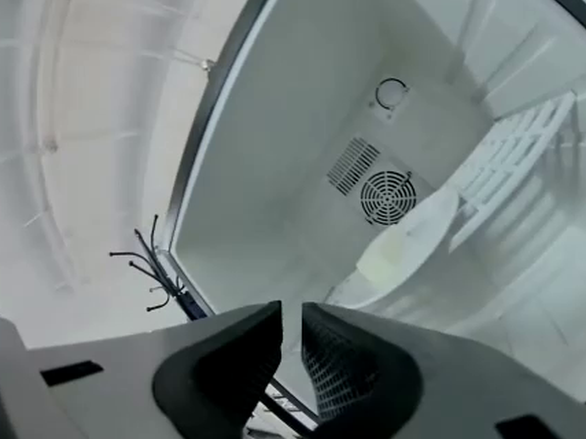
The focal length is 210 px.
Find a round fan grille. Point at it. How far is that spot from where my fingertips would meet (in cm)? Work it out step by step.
Where the fingertips would meet: at (276, 294), depth ≈ 10.7 cm
Round fan grille: at (389, 196), depth ≈ 29.1 cm
Forward = object depth - fingertip depth = 29.1 - 10.7 = 18.4 cm
Right of the fingertips ≈ 15.5 cm
Down from the fingertips ≈ -5.4 cm
Distance = sqrt(forward^2 + right^2 + down^2) = sqrt(18.4^2 + 15.5^2 + (-5.4)^2) = 24.7 cm
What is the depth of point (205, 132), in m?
0.199
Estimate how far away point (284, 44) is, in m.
0.168
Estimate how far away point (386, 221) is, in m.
0.299
